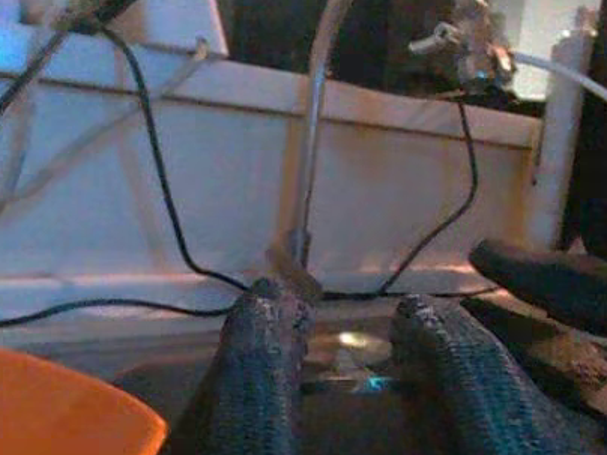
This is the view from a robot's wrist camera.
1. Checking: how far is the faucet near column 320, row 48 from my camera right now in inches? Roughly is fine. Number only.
22
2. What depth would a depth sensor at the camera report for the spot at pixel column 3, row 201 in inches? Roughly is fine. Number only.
19
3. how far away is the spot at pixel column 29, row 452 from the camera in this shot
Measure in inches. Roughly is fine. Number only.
10
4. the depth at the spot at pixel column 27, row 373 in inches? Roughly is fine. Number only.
11
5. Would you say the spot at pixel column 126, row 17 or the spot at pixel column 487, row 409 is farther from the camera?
spot at pixel column 126, row 17
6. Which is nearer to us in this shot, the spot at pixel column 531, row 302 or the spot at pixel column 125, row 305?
spot at pixel column 531, row 302
